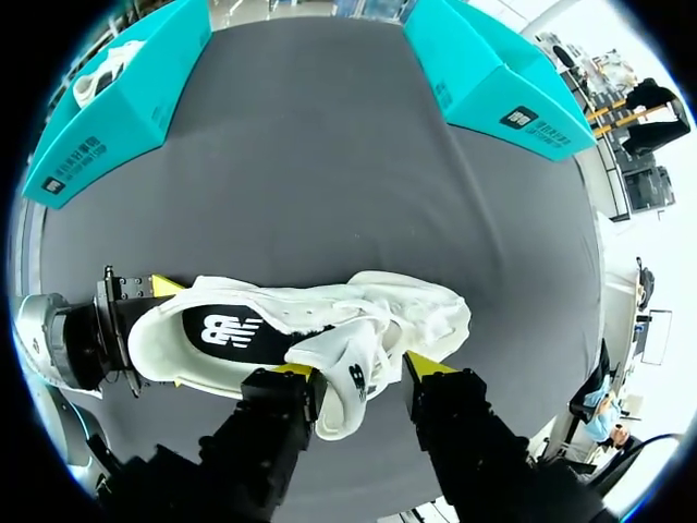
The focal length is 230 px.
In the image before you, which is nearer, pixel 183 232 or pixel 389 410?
pixel 183 232

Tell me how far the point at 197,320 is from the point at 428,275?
24.0cm

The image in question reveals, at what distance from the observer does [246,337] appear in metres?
0.168

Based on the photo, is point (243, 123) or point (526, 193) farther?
point (526, 193)

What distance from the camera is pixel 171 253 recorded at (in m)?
0.181

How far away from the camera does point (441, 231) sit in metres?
0.261

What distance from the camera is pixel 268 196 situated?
213 mm

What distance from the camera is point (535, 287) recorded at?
1.016 ft

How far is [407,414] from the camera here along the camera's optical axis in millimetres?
241

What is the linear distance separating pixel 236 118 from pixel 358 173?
6.83 inches

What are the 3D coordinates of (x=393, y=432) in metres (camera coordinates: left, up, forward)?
(-0.035, -0.209, 0.236)

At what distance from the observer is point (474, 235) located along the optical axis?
0.275 metres

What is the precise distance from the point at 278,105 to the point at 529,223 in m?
0.419

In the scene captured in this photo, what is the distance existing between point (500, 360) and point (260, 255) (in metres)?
0.350

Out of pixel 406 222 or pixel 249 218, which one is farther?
pixel 406 222

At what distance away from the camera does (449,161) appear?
0.890 feet

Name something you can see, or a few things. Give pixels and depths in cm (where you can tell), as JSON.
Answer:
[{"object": "shoe", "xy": [219, 328], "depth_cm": 16.0}, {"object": "tongue", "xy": [346, 381]}]

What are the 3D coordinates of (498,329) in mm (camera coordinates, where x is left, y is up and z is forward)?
(-190, -89, 282)
